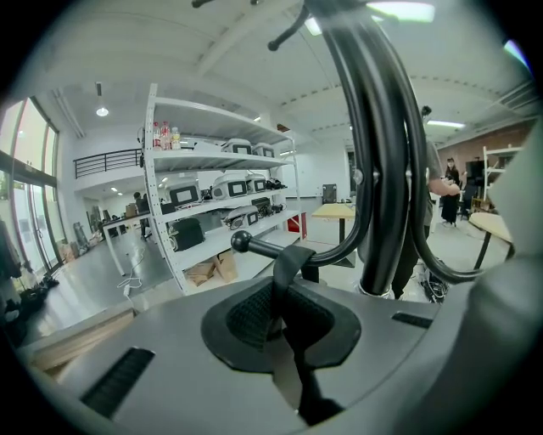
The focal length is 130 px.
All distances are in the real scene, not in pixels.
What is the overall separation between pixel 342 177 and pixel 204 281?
584.2 cm

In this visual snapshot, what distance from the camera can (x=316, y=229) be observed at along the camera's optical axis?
2799 millimetres

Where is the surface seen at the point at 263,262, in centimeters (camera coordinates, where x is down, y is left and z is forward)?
(59.7, 12.9, 155.2)

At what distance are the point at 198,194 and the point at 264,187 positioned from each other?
35.55 inches

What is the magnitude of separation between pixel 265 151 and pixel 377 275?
178.0cm

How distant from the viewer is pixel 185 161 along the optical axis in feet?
3.079

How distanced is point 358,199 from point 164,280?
181.7 cm

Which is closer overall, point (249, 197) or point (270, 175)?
point (249, 197)

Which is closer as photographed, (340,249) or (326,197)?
(340,249)

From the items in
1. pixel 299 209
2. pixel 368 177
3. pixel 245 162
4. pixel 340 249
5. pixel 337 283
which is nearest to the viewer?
pixel 368 177

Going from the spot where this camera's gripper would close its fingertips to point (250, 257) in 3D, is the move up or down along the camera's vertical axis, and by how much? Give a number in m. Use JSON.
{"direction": "down", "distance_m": 0.525}

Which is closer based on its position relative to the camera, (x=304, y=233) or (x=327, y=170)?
(x=304, y=233)

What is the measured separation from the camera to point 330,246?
2027 millimetres

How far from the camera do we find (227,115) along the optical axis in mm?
999

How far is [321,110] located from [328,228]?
9.743 feet

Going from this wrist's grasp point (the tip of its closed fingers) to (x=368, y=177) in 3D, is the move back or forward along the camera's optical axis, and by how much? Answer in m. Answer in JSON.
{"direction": "back", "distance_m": 0.030}

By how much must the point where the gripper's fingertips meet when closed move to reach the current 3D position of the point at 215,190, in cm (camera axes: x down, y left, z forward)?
(-30.5, 60.0, 110.4)

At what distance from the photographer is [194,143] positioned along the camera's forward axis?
5859mm

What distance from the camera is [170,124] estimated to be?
33.60 inches

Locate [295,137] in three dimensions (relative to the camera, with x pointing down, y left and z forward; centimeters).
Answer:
(-331.9, -92.9, 488.1)

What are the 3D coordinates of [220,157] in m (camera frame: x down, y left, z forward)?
(-0.524, 0.482, 1.048)

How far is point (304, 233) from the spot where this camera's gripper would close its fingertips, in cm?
242.3

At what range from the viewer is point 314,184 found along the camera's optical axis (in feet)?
18.853

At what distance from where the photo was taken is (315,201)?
5819 mm

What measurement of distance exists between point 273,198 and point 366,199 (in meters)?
2.493

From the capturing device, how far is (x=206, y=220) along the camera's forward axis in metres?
4.866

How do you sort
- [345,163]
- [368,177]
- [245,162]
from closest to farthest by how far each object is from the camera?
[368,177] < [245,162] < [345,163]
